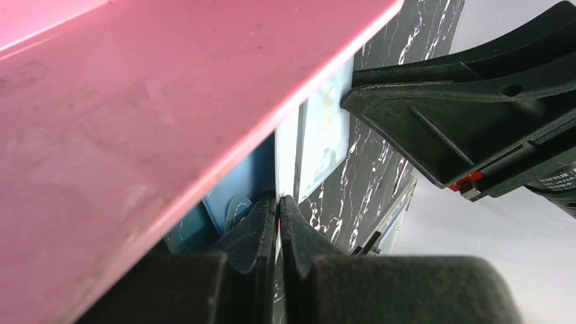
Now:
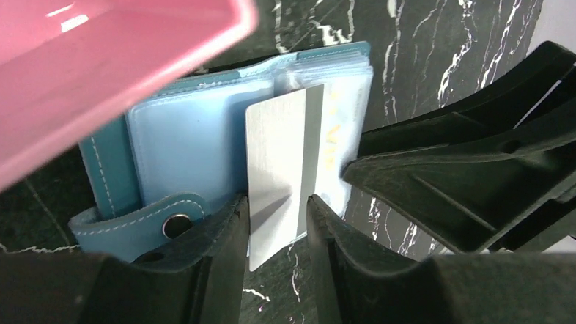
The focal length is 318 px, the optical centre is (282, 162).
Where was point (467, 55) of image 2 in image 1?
[417, 37]
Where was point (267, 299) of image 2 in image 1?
hidden
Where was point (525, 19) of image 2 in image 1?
[454, 9]
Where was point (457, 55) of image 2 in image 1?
[411, 36]
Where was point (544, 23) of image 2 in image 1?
[465, 15]
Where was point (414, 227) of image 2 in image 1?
[368, 195]
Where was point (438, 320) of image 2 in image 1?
on the gripper
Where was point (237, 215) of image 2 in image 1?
on the gripper
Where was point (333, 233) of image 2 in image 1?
on the gripper
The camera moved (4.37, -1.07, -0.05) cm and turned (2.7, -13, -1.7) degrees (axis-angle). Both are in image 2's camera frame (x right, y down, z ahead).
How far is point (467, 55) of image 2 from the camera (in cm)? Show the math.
In image 1: (417, 37)
Lens distortion: small
Without the rotation = (417, 37) rotated by (-2.7, 13, 1.7) degrees = (514, 44)
Disparity in x = 514 - 467 = 47 px
Pixels from centre = 514 - 282 = 232 px
Depth = (focal length × move right - pixels from centre × move ahead) / disparity = (318 × 4.37 - 232 × (-0.05)) / 47 = (1389.66 - (-11.6)) / 47 = 1401.26 / 47 = 29.8 cm
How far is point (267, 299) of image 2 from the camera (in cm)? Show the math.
In image 1: hidden, so can't triangulate
Depth by eye ≈ 22.0 cm
